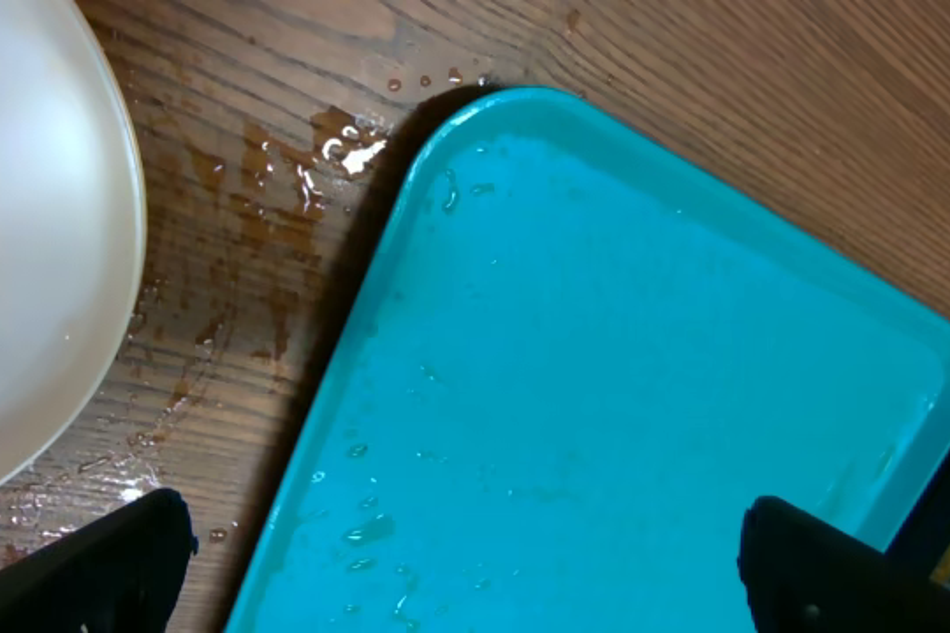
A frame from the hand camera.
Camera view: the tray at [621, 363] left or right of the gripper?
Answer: right
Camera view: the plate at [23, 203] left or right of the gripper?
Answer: left
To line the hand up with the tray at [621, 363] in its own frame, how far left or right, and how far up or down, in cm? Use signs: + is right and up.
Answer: (7.3, -6.2)
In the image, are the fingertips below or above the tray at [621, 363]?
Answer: below
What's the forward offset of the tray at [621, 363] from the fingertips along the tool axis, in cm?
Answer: 15.7
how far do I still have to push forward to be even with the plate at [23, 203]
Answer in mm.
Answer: 84
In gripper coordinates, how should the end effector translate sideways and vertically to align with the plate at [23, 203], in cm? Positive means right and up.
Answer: (-12.2, 3.2)
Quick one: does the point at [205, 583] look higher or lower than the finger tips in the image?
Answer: lower
